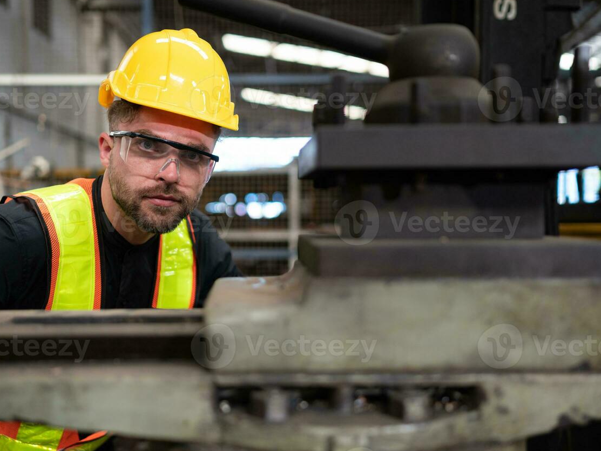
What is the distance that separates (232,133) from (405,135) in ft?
14.6

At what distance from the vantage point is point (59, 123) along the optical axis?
10.0 metres

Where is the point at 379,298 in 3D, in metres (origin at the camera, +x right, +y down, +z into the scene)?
(0.11, 0.11, 0.76)

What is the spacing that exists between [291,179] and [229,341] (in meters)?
5.44

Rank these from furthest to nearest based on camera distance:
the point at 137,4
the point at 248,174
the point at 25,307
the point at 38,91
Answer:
the point at 137,4
the point at 38,91
the point at 248,174
the point at 25,307

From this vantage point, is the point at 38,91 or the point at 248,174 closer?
the point at 248,174

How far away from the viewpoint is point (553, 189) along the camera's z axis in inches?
62.9

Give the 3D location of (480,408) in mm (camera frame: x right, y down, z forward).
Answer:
(259, 264, 776)

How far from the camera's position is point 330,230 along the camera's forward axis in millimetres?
5944

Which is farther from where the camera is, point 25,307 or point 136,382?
point 25,307

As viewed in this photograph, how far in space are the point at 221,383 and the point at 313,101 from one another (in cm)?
856

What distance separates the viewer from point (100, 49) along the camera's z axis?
1095 cm

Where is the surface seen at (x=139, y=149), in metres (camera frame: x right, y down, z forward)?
(-0.46, -0.22, 1.48)

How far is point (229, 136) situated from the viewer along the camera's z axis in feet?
14.2

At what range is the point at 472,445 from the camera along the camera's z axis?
81 centimetres

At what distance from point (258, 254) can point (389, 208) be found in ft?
15.9

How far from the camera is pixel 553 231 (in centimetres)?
156

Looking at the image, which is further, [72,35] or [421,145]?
[72,35]

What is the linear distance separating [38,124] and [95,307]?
8.98 metres

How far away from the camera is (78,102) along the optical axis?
31.1 feet

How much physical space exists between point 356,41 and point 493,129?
37 centimetres

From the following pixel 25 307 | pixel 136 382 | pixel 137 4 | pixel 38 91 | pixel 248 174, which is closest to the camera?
pixel 136 382

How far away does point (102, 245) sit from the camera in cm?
157
